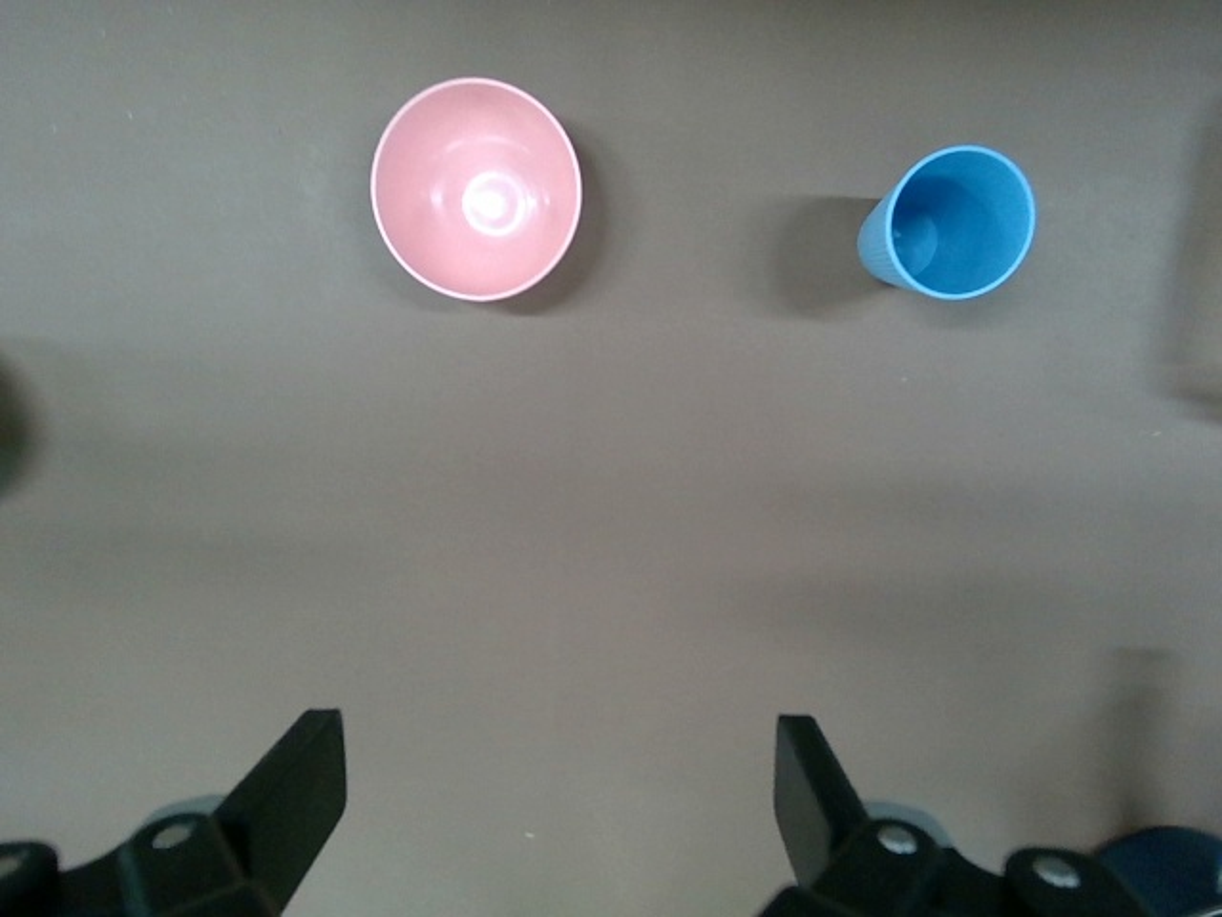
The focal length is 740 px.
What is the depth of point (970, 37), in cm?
48.6
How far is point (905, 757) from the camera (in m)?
0.587
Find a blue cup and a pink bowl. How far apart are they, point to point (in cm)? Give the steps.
Blue cup: pixel (951, 230), depth ≈ 48.6 cm
Pink bowl: pixel (478, 176), depth ≈ 50.5 cm
Gap in the image plane ≈ 31.9 cm
Depth gap = 50.5 − 48.6 = 1.9 cm
Straight-line distance = √(gap in the image plane² + depth gap²) = √(31.9² + 1.9²) = 32.0 cm
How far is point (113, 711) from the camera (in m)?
0.611
